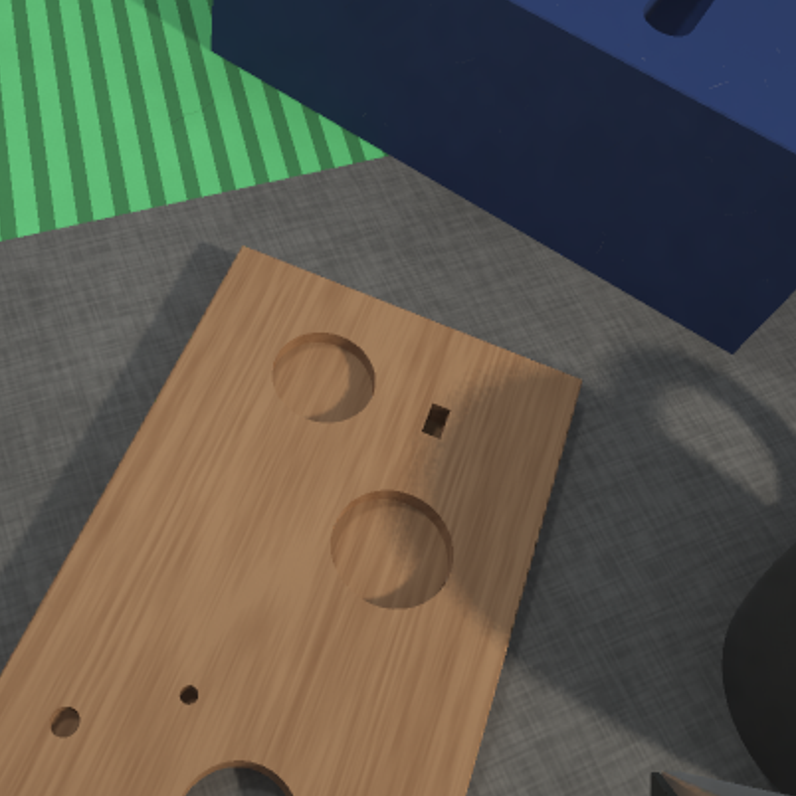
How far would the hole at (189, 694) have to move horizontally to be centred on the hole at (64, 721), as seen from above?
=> 27 mm.
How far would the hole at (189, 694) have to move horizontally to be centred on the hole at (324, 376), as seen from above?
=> 89 mm.
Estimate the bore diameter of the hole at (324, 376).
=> 28 mm.
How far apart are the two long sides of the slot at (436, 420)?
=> 5 mm.
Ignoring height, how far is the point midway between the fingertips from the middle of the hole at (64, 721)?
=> 43 mm.
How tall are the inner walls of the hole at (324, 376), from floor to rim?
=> 5 mm.
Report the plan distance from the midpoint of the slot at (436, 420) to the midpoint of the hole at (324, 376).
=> 32 mm.
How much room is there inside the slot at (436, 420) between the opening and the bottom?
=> 9 mm.
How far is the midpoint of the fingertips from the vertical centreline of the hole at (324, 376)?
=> 115 mm.
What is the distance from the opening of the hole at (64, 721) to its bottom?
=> 4 mm.
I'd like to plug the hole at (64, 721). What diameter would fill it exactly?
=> 6 mm.
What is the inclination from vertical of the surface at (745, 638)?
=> 9 deg.
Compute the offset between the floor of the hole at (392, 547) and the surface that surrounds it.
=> 6 mm.
